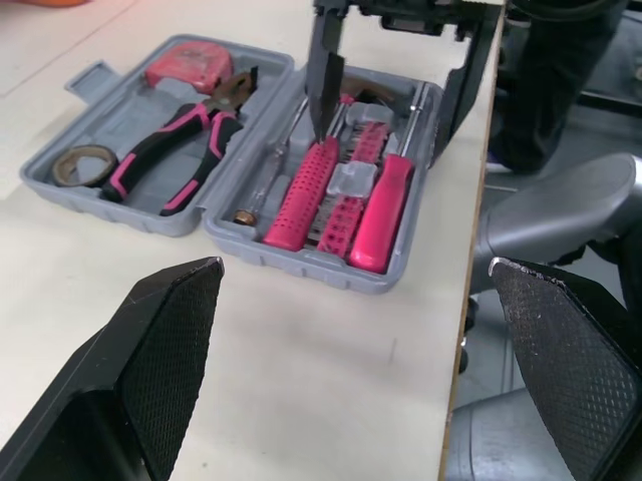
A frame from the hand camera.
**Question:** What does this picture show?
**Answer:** An open grey case of hand tools, many with pink handles, sits on a pale tabletop with black gripper parts in view.

**Question:** Please report how much more distance separates the camera from the tape roll at column 81, row 164 than from point column 103, row 255. Use inches.
**Answer:** approx. 1.4 inches

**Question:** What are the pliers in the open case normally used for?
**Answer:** Gripping, bending or cutting things

**Question:** What depth would a depth sensor at the camera report for the red tape measure at column 190, row 65, in inches?
**Answer:** approx. 12.6 inches

**Question:** Now find how far the red tape measure at column 190, row 65 is from the tape roll at column 81, row 164. Use inches.
**Answer:** approx. 4.8 inches

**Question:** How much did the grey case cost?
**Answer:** Can't tell from the photo

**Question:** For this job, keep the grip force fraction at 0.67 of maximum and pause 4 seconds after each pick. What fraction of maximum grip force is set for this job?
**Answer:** The grip force is set to 0.67 of maximum.

